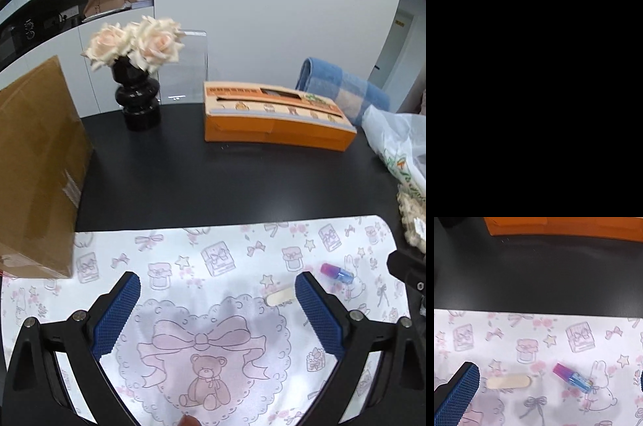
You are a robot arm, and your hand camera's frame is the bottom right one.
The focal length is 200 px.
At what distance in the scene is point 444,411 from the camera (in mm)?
77

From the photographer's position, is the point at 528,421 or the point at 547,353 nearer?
the point at 528,421

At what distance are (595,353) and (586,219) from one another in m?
0.237

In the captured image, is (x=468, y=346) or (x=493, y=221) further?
(x=493, y=221)

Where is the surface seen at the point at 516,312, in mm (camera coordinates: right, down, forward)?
(-34, -14, 310)

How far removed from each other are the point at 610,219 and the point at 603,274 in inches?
4.27

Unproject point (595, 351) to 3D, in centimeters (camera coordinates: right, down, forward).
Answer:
(8.3, 4.5, 27.3)

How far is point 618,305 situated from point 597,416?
17.5 centimetres

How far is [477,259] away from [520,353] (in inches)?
8.15

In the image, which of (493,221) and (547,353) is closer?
(547,353)

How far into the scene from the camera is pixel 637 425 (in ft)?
0.737

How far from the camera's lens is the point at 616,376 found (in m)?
0.256

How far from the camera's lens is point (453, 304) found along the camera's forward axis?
0.329m

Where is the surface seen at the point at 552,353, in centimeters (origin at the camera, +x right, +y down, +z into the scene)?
(1.9, 4.6, 28.0)

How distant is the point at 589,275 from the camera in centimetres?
32.2

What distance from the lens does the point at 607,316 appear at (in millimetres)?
291

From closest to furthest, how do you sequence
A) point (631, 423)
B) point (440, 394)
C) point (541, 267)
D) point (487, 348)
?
point (440, 394), point (631, 423), point (487, 348), point (541, 267)

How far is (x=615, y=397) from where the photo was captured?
0.246 meters

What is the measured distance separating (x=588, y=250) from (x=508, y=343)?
223mm

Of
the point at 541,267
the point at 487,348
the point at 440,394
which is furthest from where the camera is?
the point at 541,267

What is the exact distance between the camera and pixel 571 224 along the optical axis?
0.333 m

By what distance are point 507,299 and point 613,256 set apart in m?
0.210

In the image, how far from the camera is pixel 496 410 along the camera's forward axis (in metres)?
0.257
